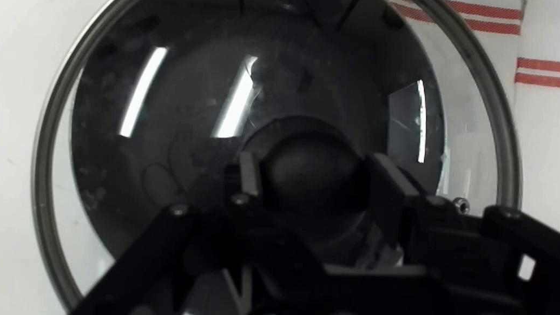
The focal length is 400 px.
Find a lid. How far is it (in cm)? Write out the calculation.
Location: (250, 52)
Edge pixels: (37, 139), (495, 75)
Size in the image = sqrt((495 - 37)^2 + (139 - 75)^2) = 462 px
Physical size ≈ 23.4 cm
Depth = focal length * physical size / size in the image = 400 * 23.4 / 462 = 20.3 cm
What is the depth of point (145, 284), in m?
0.09
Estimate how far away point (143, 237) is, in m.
0.11
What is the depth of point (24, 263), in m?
0.35
